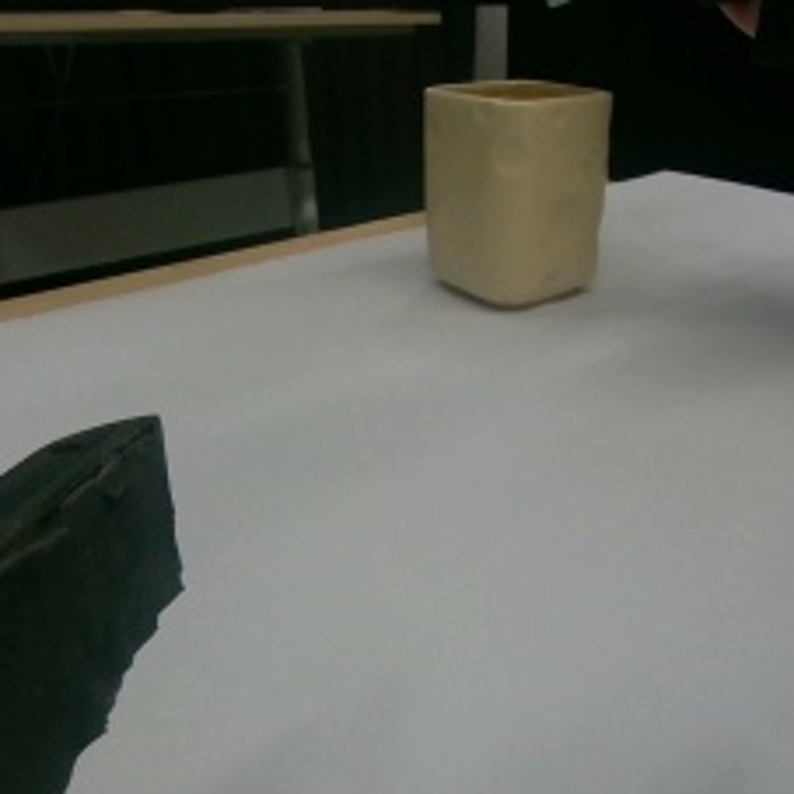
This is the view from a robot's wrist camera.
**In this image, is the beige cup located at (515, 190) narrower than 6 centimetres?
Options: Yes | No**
No

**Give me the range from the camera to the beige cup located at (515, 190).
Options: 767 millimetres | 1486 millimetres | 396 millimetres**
396 millimetres

